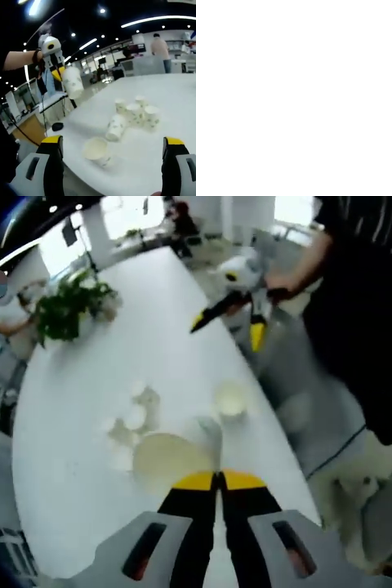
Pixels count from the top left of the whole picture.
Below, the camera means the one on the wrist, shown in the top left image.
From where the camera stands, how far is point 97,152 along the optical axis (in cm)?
17.4

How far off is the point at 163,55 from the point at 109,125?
90.72 inches

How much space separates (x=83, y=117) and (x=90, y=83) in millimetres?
4974

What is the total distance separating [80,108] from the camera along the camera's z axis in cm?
69.1

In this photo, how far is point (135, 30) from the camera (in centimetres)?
334.2

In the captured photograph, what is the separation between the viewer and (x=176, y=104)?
0.974ft

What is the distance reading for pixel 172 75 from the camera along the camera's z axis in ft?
2.22

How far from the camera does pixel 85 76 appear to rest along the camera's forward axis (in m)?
5.30

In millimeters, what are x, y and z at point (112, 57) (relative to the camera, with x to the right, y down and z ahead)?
(830, -2599, 5112)

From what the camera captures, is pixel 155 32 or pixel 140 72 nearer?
pixel 140 72

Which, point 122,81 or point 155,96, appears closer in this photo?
point 155,96

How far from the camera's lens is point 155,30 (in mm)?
2810

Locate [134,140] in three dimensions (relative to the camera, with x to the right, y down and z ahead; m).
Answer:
(0.119, 0.146, 0.246)

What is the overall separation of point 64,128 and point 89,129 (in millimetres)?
181

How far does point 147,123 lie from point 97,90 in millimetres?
3878

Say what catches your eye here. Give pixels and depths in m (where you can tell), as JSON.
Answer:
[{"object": "held cup", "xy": [73, 82], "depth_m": 0.238}, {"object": "long white table", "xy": [189, 123]}]

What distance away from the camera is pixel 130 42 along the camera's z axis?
434.8 centimetres

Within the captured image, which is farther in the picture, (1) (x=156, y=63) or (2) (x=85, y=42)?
(2) (x=85, y=42)
